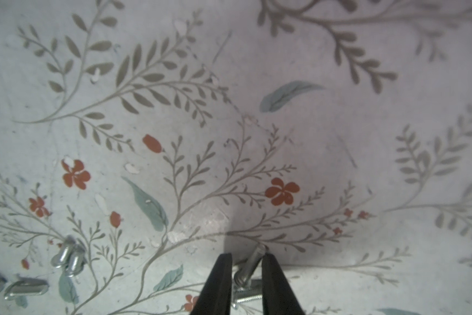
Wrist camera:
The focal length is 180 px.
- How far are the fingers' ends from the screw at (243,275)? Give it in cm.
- 0.9 centimeters
